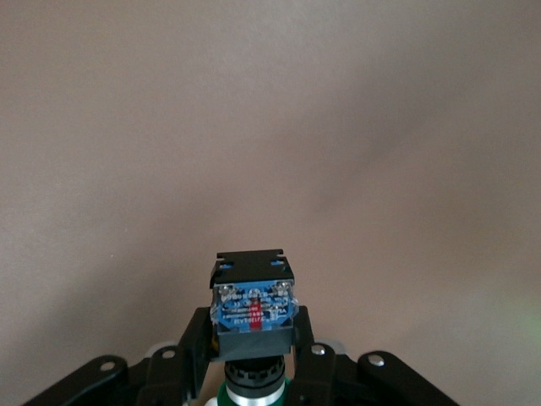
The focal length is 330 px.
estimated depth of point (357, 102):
327 mm
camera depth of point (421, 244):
380 mm
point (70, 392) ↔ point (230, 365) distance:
69 mm
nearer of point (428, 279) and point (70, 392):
point (70, 392)
